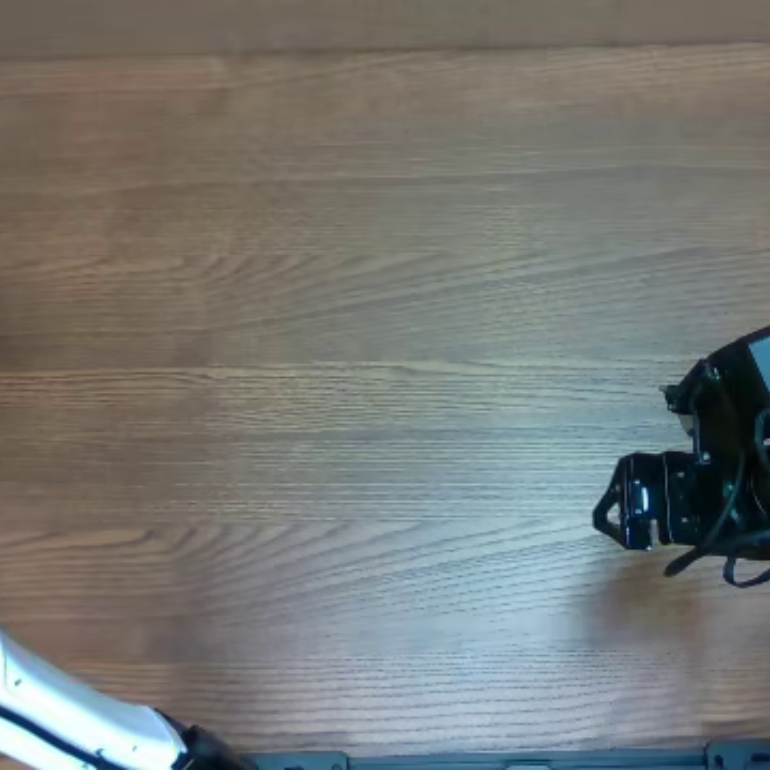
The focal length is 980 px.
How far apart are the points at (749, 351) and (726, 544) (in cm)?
15.3
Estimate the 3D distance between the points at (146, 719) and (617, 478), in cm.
36.9
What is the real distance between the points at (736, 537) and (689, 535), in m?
0.032
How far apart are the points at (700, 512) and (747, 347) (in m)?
0.132
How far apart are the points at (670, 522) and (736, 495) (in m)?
0.049
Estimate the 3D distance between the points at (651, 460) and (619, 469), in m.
0.024
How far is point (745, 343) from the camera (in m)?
0.595
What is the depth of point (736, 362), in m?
0.608
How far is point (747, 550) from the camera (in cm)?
69.0
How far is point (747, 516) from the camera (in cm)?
63.4
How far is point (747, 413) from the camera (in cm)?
61.0
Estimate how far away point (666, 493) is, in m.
0.663
